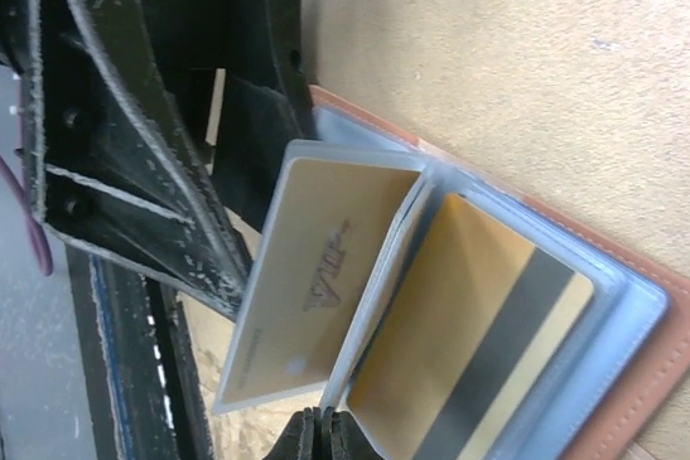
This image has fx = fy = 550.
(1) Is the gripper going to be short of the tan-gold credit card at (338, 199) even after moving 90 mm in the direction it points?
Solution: no
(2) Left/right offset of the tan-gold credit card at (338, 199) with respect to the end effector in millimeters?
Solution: right: 5 mm
